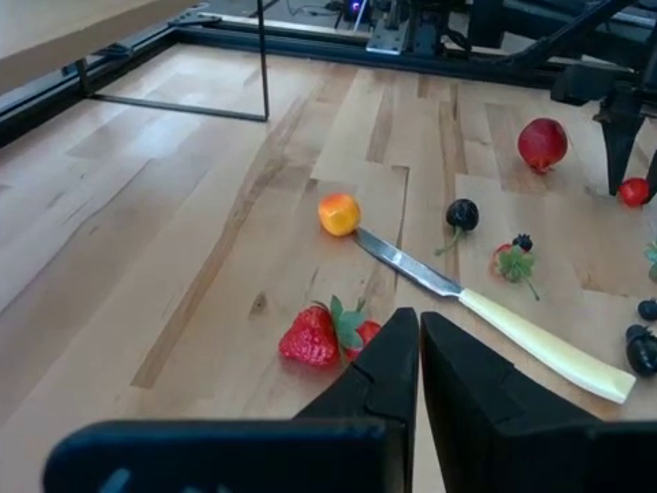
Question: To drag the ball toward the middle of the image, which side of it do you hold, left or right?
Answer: Left

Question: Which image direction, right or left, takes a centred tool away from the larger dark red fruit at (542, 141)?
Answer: Left

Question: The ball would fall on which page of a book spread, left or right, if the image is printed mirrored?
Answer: Left

